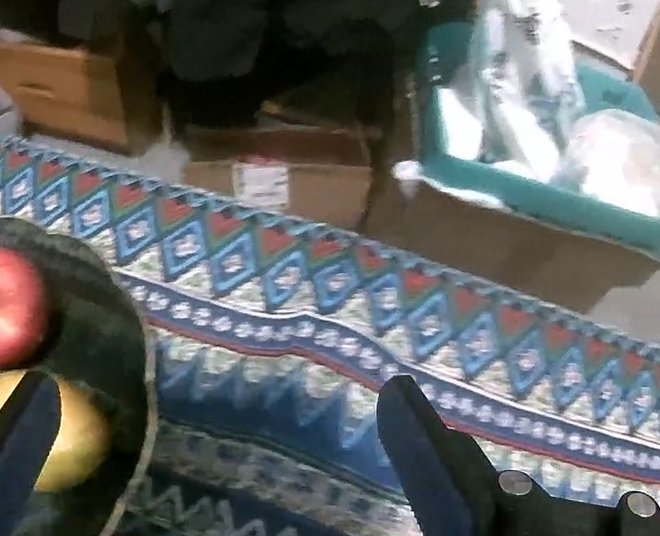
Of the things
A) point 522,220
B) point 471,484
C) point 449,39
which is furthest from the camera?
point 449,39

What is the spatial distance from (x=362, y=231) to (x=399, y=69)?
25.2 cm

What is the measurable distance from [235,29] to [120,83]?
332 millimetres

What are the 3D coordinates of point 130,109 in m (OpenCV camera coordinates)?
(-0.332, -0.273, 0.755)

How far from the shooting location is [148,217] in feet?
1.029

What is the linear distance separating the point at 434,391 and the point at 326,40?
1.445ft

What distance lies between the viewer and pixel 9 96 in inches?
29.26

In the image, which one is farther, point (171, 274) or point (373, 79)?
point (373, 79)

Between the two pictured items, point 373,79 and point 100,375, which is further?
point 373,79

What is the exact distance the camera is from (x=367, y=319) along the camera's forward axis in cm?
27.6

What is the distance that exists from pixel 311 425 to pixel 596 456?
0.203 m

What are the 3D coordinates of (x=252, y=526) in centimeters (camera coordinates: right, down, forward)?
(-3.1, 12.2, 20.6)

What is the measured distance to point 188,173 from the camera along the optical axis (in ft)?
2.208

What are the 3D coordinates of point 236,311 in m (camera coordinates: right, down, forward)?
(-0.056, 0.027, 0.293)

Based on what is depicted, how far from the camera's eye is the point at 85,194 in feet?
1.032

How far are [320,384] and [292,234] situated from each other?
11.0 centimetres

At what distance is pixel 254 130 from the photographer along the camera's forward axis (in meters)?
0.730

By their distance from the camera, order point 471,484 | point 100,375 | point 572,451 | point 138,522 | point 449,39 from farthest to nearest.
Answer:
point 449,39, point 572,451, point 100,375, point 138,522, point 471,484

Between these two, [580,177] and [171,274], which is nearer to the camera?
[171,274]

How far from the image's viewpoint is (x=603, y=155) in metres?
0.478

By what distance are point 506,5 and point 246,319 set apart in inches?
14.96

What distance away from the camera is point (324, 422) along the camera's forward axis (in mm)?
245

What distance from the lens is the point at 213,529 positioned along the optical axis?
200 mm
